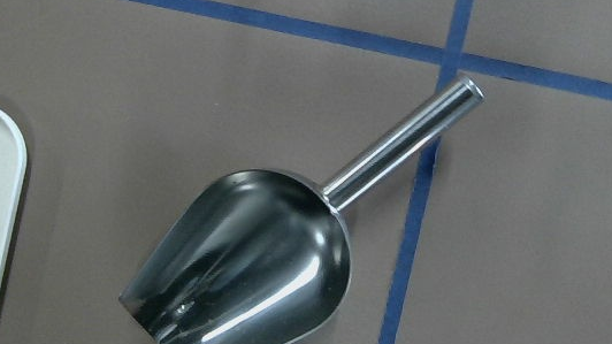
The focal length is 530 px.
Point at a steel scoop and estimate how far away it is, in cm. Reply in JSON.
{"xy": [247, 273], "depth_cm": 29.9}
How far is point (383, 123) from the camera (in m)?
0.319
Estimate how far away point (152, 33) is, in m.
0.328
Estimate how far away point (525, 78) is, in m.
0.313
